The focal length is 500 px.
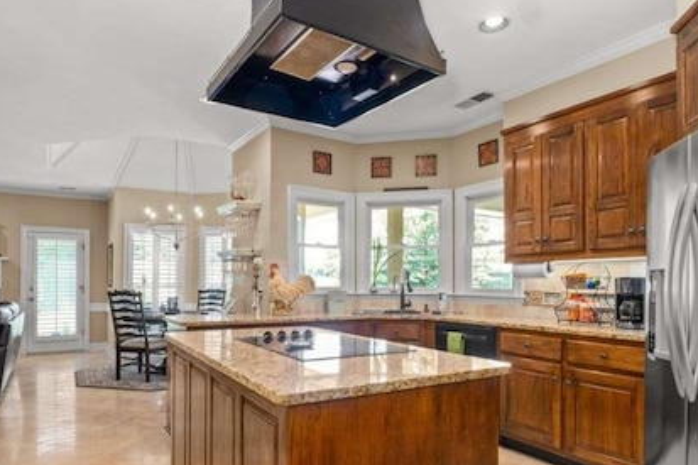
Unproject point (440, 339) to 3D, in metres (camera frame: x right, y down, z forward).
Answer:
(0.75, 0.89, 4.14)

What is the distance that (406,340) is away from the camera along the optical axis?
14.1 feet

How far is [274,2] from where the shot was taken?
1.72 meters

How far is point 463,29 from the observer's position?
10.9ft

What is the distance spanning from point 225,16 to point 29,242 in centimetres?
713

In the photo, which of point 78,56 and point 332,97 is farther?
point 78,56

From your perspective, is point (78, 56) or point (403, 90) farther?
point (78, 56)

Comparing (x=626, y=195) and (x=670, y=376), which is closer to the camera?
(x=670, y=376)

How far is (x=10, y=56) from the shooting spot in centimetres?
361

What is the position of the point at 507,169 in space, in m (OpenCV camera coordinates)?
(1.28, -0.49, 4.16)

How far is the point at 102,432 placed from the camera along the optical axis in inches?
152

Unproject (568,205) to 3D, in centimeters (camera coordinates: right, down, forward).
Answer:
(153, -18, 360)

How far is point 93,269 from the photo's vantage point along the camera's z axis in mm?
8782

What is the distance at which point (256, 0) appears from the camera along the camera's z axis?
9.04 feet

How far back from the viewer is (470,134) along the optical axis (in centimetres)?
501

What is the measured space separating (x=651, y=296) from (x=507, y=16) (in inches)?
72.9

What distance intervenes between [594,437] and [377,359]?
1.89 metres

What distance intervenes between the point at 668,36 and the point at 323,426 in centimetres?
327

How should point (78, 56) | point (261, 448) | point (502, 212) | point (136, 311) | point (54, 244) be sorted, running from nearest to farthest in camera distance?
point (261, 448) → point (78, 56) → point (502, 212) → point (136, 311) → point (54, 244)

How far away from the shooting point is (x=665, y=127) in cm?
313

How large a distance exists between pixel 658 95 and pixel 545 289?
5.16 ft

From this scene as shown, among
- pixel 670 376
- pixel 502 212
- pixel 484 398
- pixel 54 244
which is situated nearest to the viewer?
pixel 484 398

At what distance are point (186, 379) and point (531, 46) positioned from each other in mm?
3053
